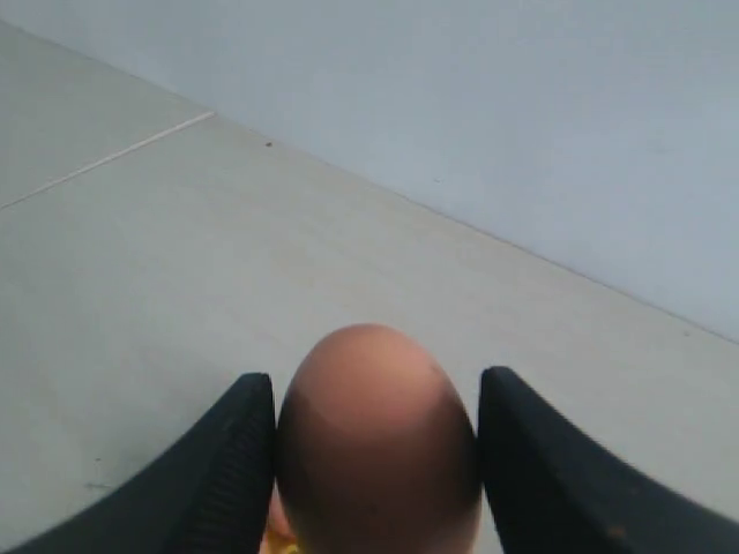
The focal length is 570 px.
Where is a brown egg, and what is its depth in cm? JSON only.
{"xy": [378, 473], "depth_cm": 10.0}
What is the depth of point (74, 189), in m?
0.592
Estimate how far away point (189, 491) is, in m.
0.075
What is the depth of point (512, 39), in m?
0.396
